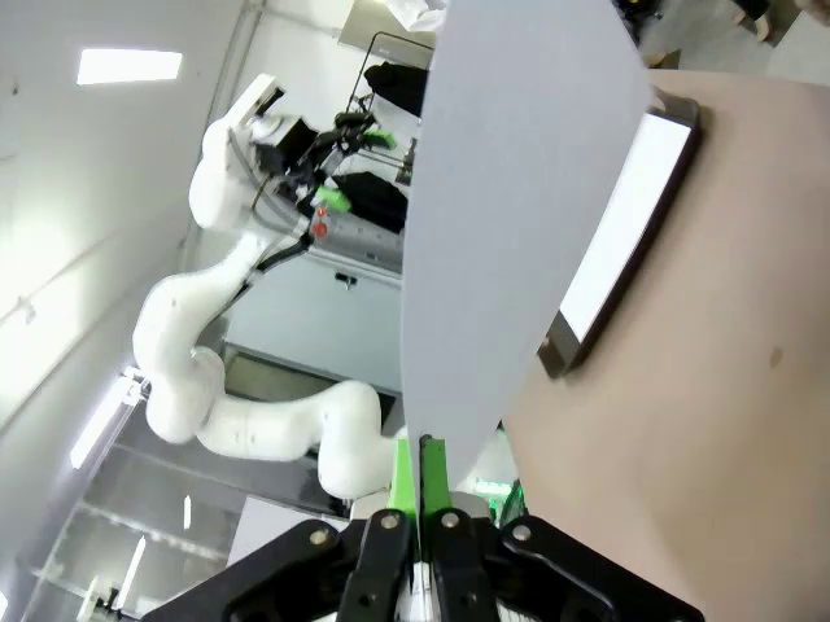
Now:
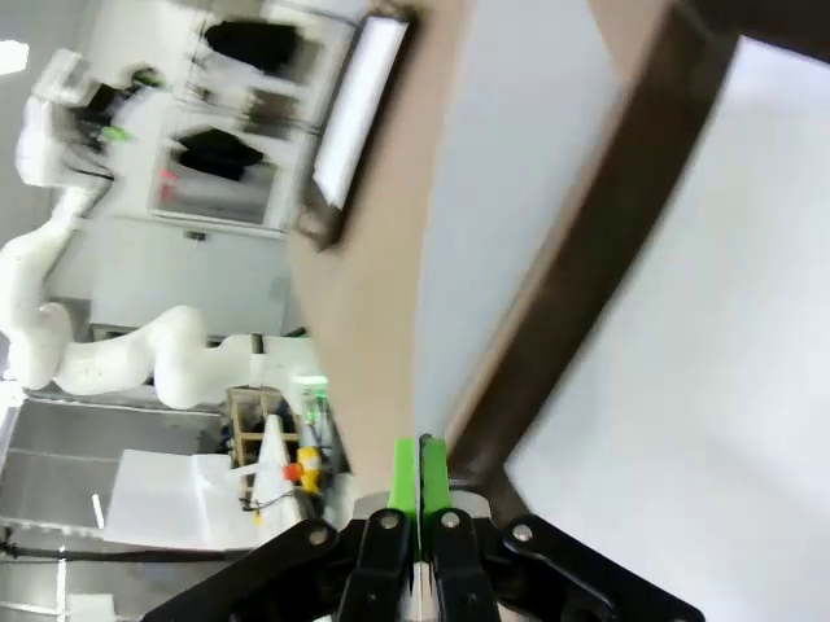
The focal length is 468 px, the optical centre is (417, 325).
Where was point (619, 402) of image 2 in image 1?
out of view
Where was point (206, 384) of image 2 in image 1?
[377, 474]
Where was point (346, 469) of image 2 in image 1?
hidden
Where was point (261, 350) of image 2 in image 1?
hidden
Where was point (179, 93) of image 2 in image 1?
hidden
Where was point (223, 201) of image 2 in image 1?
[376, 247]
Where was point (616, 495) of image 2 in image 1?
out of view
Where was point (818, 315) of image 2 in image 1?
out of view
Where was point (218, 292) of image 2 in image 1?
[357, 336]
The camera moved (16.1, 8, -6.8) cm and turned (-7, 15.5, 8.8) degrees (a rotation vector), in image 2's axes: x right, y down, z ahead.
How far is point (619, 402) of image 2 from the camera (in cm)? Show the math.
In image 1: out of view, so can't triangulate
Depth ≈ 23.2 cm
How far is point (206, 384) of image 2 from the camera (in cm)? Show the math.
In image 1: (377, 474)
Lens distortion: too large to triangulate
Depth ≈ 86.1 cm
